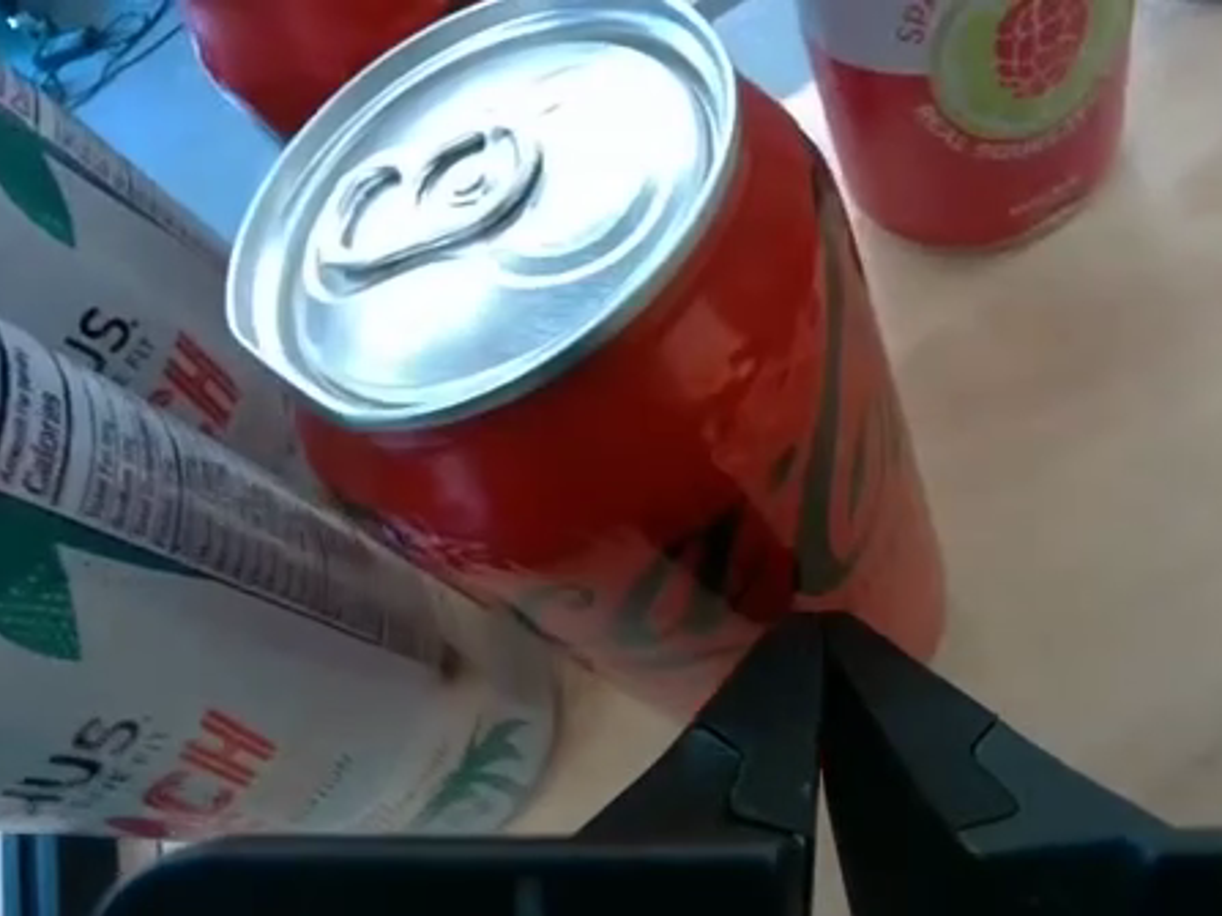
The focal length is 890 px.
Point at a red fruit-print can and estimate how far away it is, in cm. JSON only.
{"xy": [966, 110], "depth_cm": 16.4}
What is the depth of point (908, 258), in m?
0.213
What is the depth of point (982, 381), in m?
0.195
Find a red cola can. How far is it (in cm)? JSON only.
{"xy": [597, 356], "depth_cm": 7.7}
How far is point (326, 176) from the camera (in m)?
0.096
